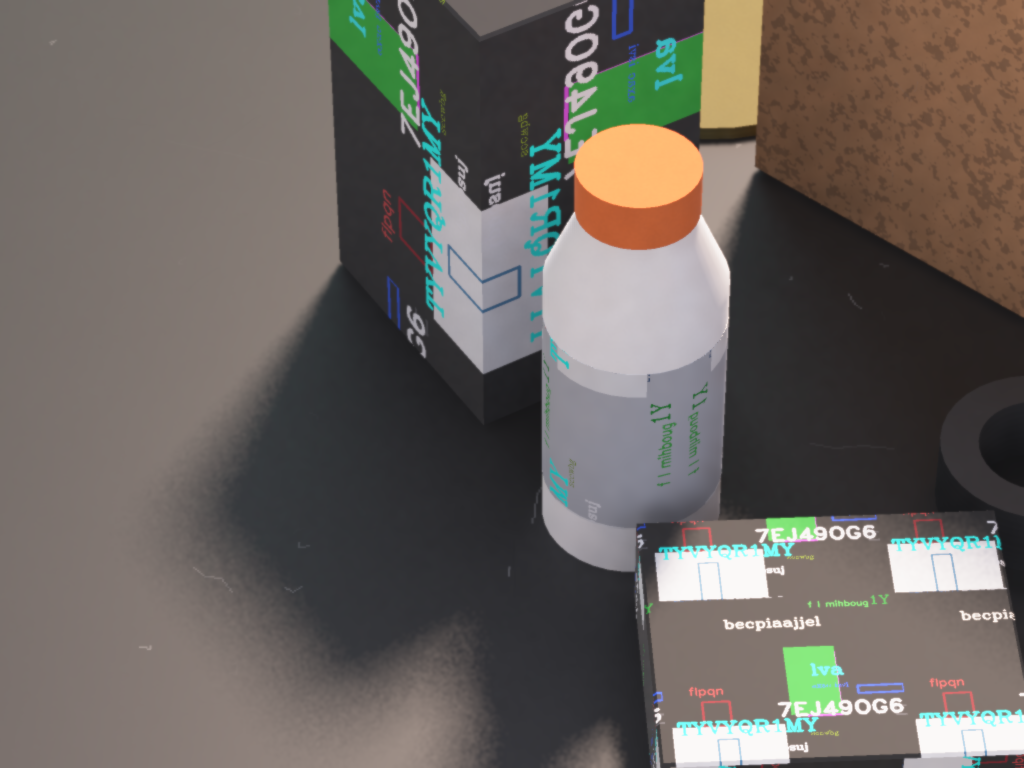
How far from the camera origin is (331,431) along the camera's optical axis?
1025 mm

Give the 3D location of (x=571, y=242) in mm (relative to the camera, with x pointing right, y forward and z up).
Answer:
(14, 937, 33)

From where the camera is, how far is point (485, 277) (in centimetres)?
99.0

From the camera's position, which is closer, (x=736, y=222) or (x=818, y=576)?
(x=818, y=576)

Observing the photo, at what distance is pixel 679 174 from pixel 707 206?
165 mm

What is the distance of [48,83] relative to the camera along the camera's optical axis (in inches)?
44.40

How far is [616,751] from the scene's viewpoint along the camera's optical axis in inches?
37.22

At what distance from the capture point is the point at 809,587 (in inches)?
37.28

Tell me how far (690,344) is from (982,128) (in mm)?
129

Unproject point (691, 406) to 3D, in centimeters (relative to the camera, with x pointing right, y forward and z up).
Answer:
(4.3, 95.5, -0.5)

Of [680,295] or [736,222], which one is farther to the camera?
[736,222]

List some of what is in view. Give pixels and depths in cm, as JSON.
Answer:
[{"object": "bottle", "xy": [632, 349], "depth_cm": 93.6}]

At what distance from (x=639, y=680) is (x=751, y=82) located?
22.6 cm

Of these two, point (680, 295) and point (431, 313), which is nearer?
point (680, 295)

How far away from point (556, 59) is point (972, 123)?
0.424 ft

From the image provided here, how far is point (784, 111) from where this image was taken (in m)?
1.076

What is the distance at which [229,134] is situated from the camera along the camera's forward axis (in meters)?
1.111

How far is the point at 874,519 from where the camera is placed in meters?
0.963
